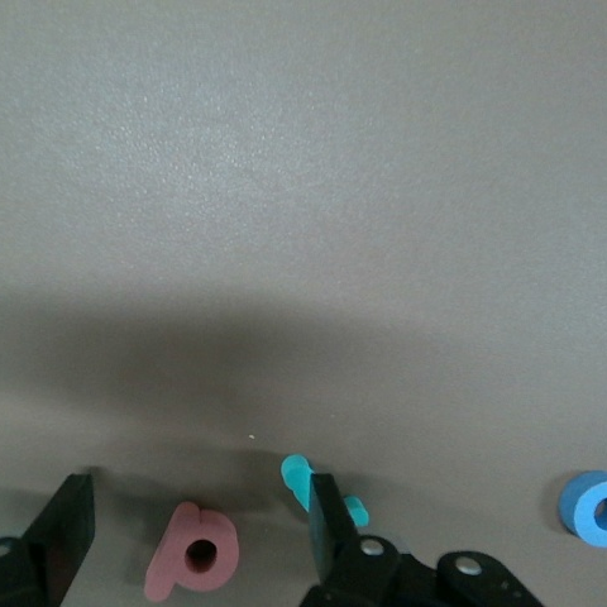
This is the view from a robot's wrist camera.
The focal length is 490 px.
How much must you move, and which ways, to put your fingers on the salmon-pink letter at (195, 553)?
0.2 centimeters left / 2.0 centimeters down / 0.1 centimeters back
